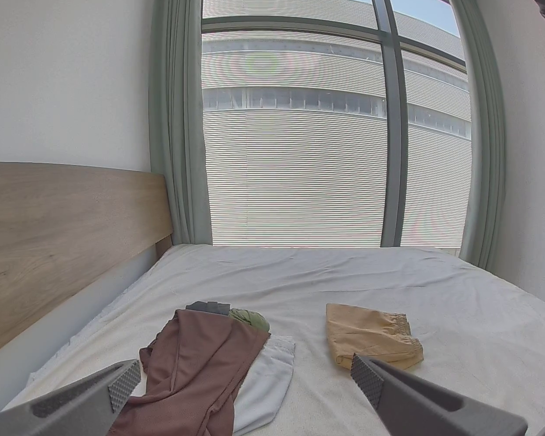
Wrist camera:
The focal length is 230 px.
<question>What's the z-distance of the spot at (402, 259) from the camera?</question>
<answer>Around 128.6 centimeters.</answer>
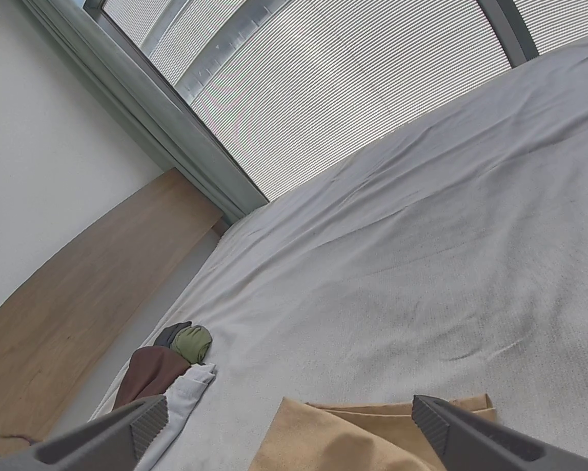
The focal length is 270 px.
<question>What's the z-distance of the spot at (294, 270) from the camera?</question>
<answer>Around 55.0 centimeters.</answer>
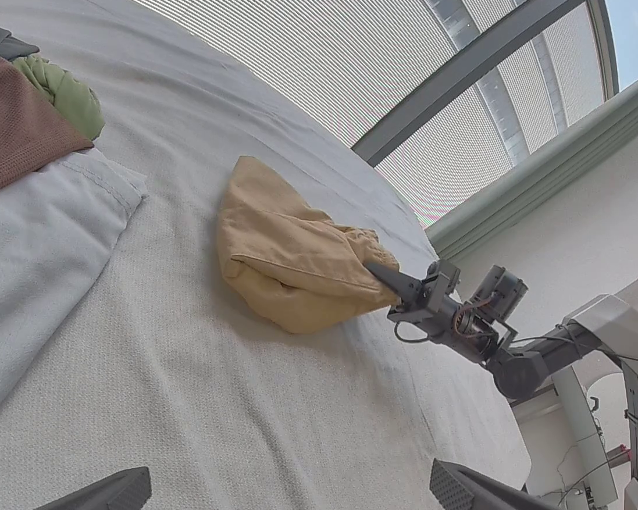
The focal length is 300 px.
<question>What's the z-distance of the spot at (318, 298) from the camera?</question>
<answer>Around 31.5 centimeters.</answer>
